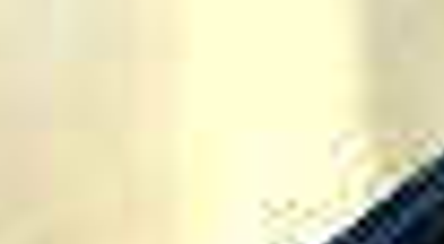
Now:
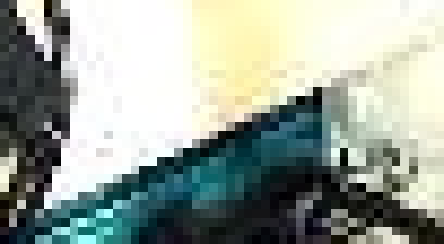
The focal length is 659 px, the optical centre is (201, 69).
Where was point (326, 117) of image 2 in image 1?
out of view
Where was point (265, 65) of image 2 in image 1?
out of view
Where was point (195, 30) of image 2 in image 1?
out of view
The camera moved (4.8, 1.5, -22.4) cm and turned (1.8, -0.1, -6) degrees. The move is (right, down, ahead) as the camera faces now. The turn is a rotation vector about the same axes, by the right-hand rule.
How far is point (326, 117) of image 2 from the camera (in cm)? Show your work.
In image 1: out of view, so can't triangulate
Depth ≈ 56.0 cm
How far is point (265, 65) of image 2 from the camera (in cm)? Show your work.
In image 1: out of view, so can't triangulate
Depth ≈ 43.5 cm
